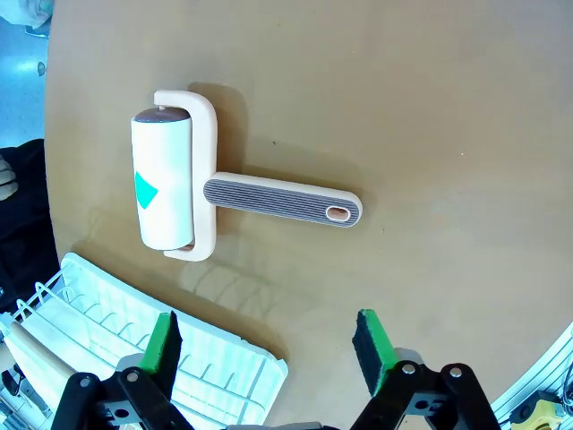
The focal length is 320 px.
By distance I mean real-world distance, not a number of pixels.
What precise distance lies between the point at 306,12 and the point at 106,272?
1.185 feet

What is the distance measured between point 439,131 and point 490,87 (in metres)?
0.047

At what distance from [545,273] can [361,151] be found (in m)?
0.192

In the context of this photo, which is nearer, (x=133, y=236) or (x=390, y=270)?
(x=390, y=270)

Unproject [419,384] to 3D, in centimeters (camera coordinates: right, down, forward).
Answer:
(4.1, 5.1, 8.6)

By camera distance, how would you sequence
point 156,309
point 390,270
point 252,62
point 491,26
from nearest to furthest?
point 491,26 → point 252,62 → point 390,270 → point 156,309

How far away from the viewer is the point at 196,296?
33.2 cm

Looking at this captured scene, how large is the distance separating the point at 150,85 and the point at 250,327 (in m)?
0.254

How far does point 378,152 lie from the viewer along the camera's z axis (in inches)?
8.20

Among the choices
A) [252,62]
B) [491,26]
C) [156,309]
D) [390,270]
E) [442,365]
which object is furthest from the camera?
[156,309]

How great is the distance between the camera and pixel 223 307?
0.327 metres

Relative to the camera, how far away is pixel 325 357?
1.063 feet

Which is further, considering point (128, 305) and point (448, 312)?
point (128, 305)

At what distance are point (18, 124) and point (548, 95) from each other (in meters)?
2.126

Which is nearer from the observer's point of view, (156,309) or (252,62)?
(252,62)

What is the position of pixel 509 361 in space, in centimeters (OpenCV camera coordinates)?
(23.5, 14.9, 26.1)

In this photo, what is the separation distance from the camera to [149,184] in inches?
8.42

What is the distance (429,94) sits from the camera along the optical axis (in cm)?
18.0

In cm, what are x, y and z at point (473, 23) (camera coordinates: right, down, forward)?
(11.4, -12.1, 14.9)

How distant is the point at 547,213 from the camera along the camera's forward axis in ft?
0.615

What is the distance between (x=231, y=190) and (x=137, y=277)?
0.666ft

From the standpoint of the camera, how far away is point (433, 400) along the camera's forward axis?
8.5 centimetres

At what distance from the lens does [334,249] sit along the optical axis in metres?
0.255
